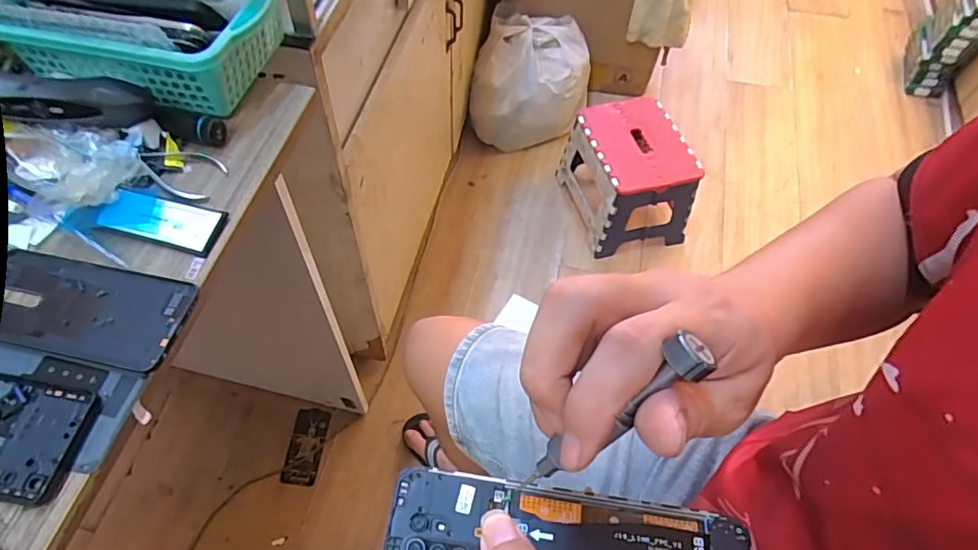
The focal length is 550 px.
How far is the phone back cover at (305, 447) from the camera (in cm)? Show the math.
Endpoints: (317, 408), (295, 486)
Real size ~ 16.6 cm
Size in the image = sqrt((317 - 295)**2 + (486 - 408)**2) = 81 px
Distance from the camera = focal length * real size / size in the image = 550 * 16.6 / 81 = 112.7 cm
